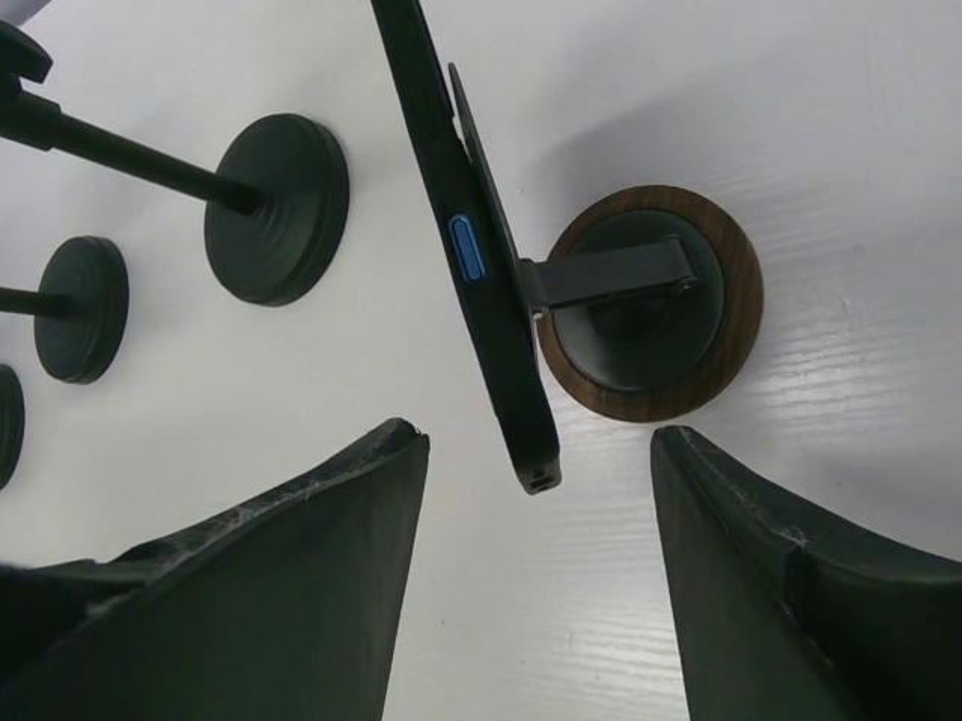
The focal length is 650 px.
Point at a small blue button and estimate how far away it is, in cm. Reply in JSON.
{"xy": [467, 246], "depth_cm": 15.4}
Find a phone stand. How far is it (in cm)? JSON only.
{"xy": [637, 294], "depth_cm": 22.8}
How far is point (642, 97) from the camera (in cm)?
27.1
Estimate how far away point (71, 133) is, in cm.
28.4
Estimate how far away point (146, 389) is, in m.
0.443
